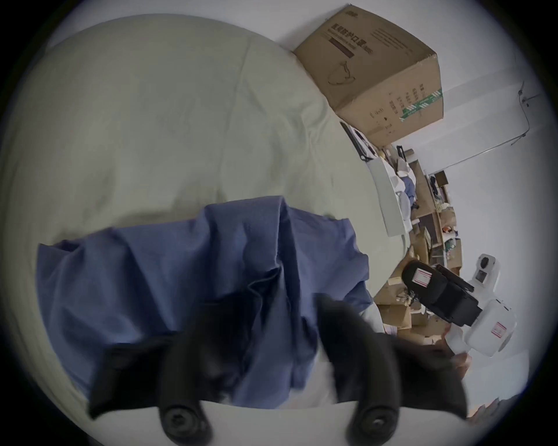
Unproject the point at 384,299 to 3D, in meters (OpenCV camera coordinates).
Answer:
(0.819, 0.589, 1.031)

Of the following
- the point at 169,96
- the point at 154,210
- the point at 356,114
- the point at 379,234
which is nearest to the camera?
the point at 154,210

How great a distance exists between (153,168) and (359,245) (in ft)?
1.183

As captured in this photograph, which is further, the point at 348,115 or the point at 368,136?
the point at 368,136

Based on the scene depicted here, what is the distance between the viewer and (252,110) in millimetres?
225

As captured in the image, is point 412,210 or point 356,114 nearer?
point 356,114

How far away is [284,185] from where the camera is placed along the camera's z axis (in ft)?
0.729

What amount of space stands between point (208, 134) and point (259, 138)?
75mm

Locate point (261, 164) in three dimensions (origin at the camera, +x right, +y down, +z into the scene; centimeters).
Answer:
(-2.4, -7.8, 20.7)

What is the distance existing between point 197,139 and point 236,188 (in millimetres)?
76

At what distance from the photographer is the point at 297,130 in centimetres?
28.4

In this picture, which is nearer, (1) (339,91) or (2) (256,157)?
(2) (256,157)

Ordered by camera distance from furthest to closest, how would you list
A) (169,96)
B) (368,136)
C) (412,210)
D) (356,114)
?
(412,210)
(368,136)
(356,114)
(169,96)

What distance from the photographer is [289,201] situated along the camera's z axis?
0.220m

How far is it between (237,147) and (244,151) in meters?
0.011

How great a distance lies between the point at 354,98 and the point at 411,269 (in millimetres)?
591

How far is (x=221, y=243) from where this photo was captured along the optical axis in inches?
5.05

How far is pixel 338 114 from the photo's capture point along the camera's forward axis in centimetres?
51.7

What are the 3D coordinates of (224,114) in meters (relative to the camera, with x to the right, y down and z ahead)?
(-0.077, -0.154, 0.190)

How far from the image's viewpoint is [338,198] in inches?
12.09

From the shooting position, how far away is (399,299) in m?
0.899

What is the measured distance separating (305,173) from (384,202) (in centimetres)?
37.9

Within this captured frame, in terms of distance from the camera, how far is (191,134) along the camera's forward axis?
0.509ft
